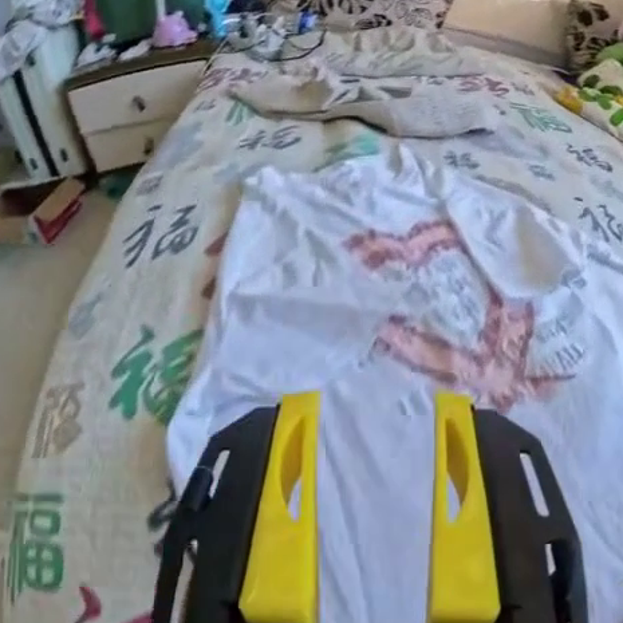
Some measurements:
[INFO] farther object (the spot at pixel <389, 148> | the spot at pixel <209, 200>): The spot at pixel <389, 148>.
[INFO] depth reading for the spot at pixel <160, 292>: 40.8 cm.
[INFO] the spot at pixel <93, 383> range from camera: 34.3 cm.
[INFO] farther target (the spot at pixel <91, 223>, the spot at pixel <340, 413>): The spot at pixel <91, 223>.
